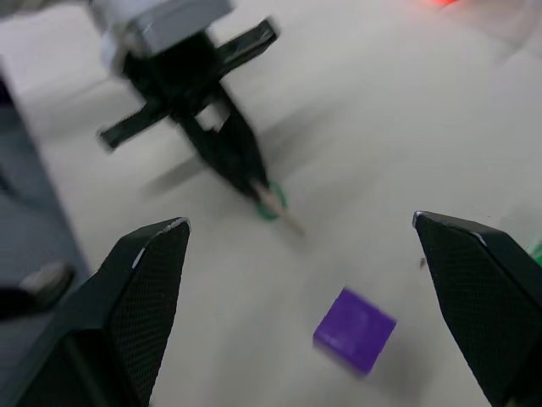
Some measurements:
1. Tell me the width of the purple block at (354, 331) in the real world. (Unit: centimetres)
2.8
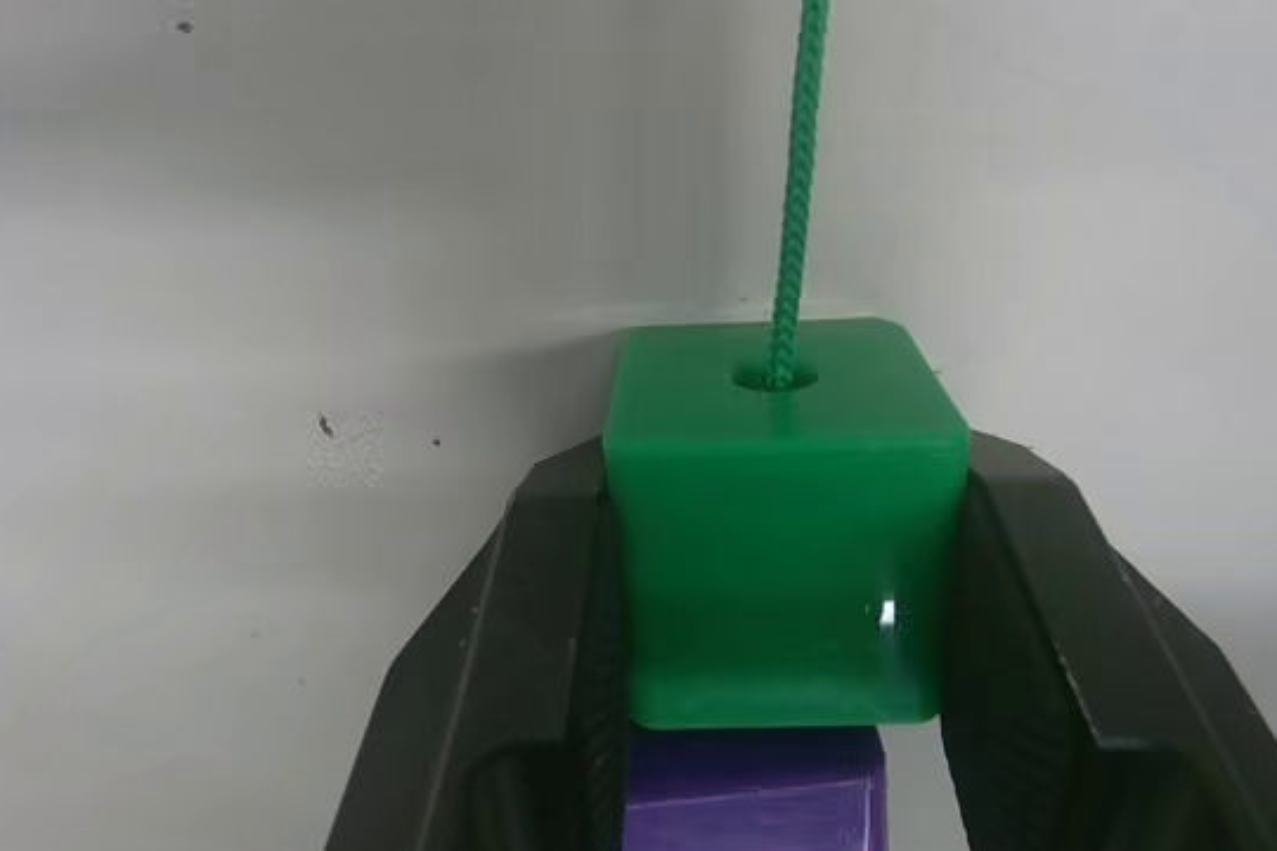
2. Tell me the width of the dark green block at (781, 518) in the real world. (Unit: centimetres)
2.7
